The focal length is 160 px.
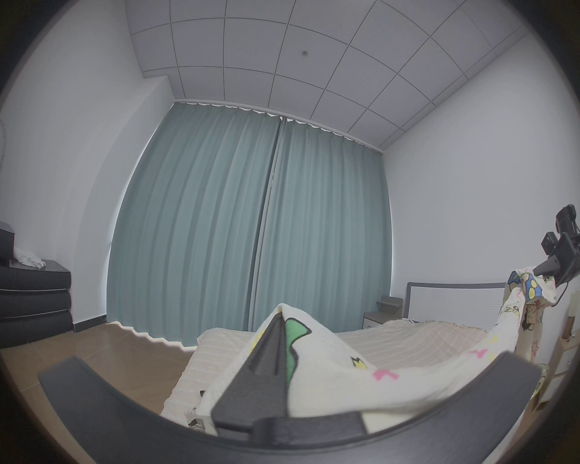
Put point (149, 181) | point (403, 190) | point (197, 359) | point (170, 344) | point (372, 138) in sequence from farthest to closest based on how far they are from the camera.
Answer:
point (372, 138)
point (403, 190)
point (149, 181)
point (170, 344)
point (197, 359)

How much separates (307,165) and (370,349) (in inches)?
75.38

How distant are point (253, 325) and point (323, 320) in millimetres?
717

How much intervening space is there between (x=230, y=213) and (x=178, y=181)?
0.695 metres

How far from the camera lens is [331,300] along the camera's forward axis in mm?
1535

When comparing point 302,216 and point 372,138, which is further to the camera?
point 372,138

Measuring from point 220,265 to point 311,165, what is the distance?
4.964 feet

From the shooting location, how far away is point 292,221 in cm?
159.7

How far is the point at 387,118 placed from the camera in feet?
5.314

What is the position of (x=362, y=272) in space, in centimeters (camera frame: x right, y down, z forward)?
(84.9, 47.9, 169.6)

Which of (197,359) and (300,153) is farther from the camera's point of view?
(300,153)

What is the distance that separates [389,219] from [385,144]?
126.3 cm

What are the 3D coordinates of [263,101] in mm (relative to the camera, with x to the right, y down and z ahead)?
(-343, -1732, 1691)

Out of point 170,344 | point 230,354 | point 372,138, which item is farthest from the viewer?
point 372,138

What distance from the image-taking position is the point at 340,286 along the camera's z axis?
159.8cm

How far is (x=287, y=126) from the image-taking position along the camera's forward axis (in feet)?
6.149

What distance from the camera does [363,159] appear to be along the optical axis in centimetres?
210.5

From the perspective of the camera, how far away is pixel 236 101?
66.47 inches

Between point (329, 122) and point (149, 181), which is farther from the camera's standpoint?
point (329, 122)

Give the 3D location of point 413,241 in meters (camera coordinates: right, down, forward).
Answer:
(1.493, 0.115, 1.575)

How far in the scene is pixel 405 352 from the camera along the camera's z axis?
2.391 ft

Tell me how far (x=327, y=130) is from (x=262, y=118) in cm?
96.4

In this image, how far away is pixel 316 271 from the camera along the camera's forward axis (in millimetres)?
1556
